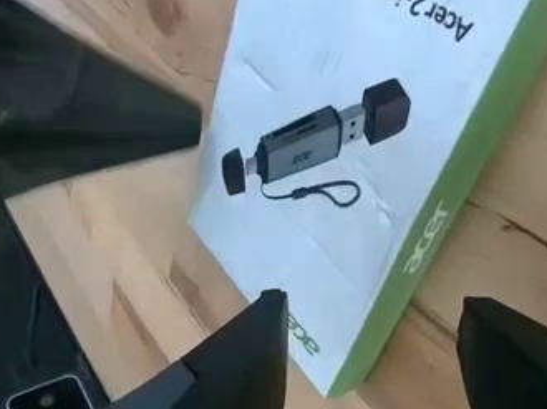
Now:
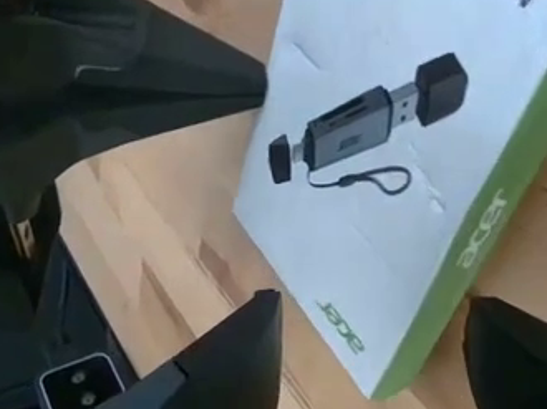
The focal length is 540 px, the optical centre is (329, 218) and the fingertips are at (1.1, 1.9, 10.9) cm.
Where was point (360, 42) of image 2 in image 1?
[309, 64]
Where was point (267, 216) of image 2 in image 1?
[224, 226]
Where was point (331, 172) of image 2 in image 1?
[285, 185]
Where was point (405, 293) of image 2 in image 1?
[356, 298]
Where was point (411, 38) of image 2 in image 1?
[357, 63]
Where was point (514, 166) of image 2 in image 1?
[454, 180]
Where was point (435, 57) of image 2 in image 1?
[379, 81]
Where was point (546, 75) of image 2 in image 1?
[480, 101]
